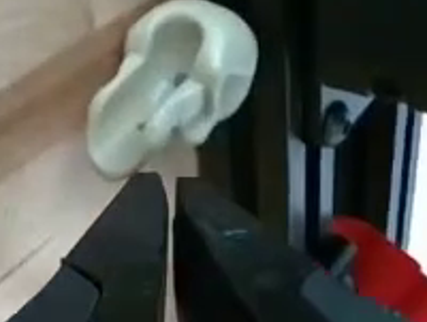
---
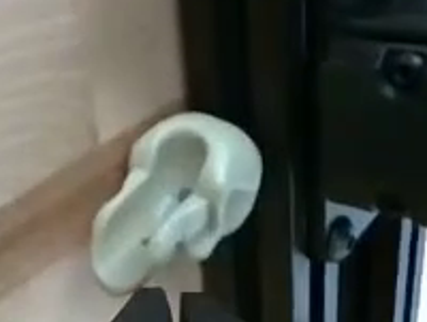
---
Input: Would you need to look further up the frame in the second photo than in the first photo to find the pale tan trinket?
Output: No
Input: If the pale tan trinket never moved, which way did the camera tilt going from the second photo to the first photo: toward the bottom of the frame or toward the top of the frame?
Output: Toward the bottom of the frame
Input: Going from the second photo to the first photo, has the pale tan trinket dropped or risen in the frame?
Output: Risen
